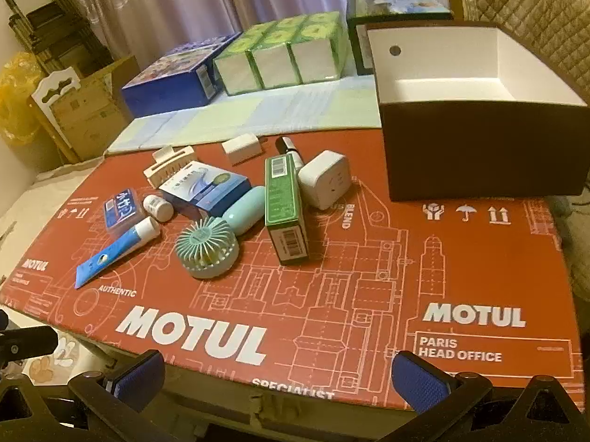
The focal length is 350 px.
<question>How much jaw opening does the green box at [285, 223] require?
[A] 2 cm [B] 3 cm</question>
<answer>[B] 3 cm</answer>
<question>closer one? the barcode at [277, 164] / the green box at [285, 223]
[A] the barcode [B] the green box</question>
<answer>[B] the green box</answer>
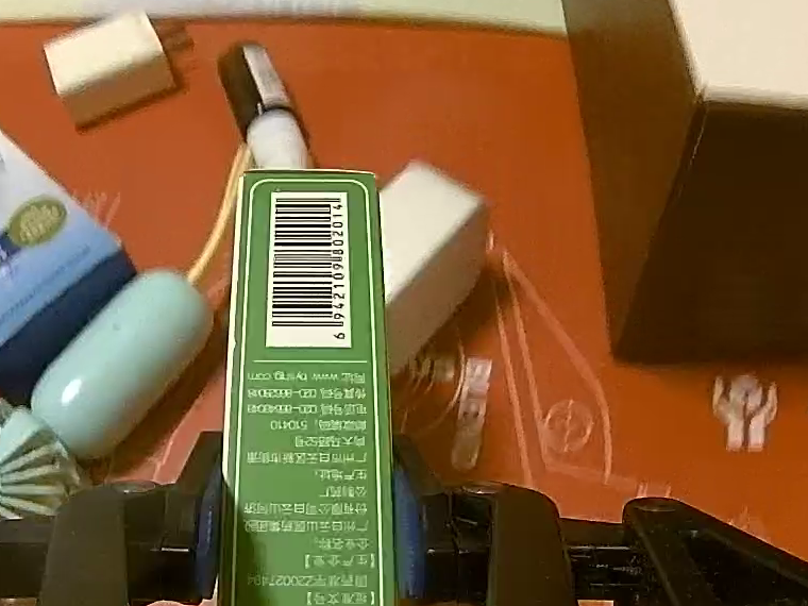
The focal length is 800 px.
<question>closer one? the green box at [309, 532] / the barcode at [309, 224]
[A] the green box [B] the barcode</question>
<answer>[A] the green box</answer>
